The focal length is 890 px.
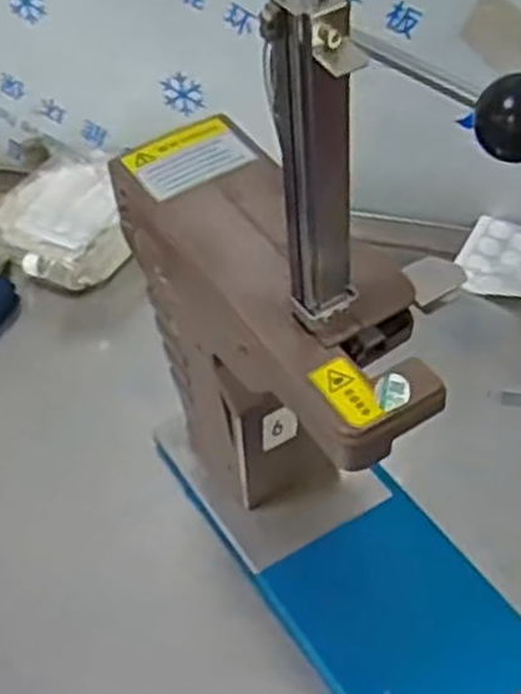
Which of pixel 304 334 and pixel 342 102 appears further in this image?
pixel 304 334

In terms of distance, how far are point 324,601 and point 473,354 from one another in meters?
0.332

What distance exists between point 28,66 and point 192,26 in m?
0.228

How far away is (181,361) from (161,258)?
0.132 meters

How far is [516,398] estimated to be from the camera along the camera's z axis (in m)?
0.825

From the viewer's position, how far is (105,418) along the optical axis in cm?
102.4

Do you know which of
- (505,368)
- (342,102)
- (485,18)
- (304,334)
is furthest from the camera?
(505,368)

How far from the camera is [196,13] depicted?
939 millimetres

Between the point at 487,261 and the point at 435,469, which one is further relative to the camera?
the point at 487,261

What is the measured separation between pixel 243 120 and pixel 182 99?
0.073m

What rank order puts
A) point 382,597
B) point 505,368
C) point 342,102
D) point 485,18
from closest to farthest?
1. point 342,102
2. point 382,597
3. point 485,18
4. point 505,368

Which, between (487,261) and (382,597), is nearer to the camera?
(382,597)

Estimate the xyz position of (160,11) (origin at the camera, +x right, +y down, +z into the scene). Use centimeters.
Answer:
(-10.6, -35.5, 95.5)

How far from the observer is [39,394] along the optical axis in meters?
0.995

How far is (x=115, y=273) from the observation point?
3.248 ft

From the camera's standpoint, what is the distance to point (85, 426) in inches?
40.09

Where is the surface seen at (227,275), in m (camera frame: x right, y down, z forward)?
(-0.021, -0.046, 0.575)

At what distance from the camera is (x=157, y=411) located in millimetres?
1049

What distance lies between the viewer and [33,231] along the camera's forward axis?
3.181ft

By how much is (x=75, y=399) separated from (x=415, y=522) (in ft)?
1.447

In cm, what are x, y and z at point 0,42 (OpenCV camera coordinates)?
(-30.0, -35.2, 105.5)

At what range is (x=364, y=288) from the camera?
0.487 meters

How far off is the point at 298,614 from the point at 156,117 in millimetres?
629
